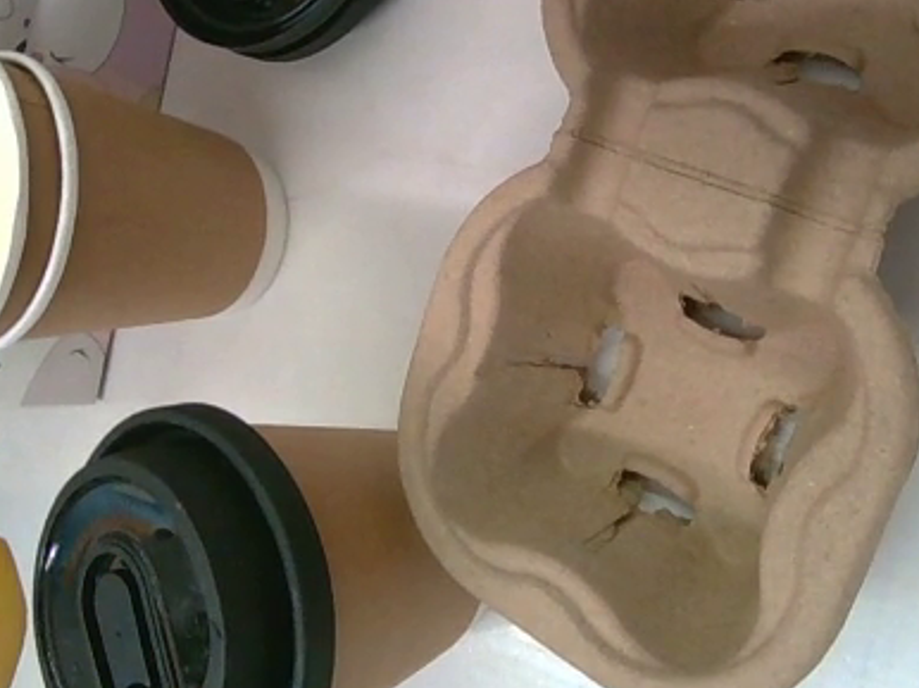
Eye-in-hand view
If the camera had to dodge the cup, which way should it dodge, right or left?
right
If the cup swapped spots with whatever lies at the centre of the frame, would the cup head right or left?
right
